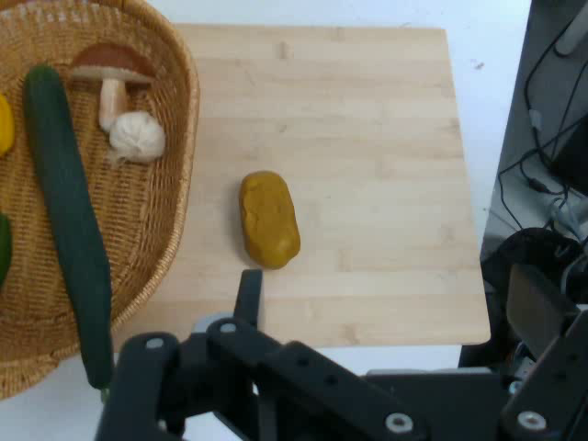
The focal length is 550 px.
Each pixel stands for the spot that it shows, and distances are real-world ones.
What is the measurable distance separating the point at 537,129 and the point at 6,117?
1575 mm

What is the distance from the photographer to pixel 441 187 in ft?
1.879

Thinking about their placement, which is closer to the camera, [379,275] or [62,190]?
[62,190]

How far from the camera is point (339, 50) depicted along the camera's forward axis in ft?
2.034

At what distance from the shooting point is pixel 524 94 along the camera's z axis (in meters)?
1.752

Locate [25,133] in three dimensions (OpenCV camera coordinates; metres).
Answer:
(-0.262, -0.084, 0.547)

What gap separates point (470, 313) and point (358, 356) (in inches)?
4.59

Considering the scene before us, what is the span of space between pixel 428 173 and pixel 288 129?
6.02 inches

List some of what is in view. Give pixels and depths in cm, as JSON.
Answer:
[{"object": "basket", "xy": [180, 137], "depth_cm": 53.2}, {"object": "board", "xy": [386, 184], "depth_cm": 56.9}, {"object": "cucumber", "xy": [68, 220], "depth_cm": 45.9}, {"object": "potato", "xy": [268, 220], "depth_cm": 49.3}]

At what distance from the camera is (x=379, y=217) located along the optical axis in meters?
0.556

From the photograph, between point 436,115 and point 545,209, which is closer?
point 436,115

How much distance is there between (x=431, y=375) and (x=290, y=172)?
45.5 cm

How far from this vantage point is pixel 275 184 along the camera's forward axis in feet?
1.668

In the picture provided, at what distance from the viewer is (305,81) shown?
0.603 m

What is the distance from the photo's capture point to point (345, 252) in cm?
54.0

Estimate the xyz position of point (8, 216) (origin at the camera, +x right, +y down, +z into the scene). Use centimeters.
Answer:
(-26.3, -0.3, 51.7)

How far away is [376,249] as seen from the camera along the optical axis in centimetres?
54.4

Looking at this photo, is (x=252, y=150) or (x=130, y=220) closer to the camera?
(x=130, y=220)
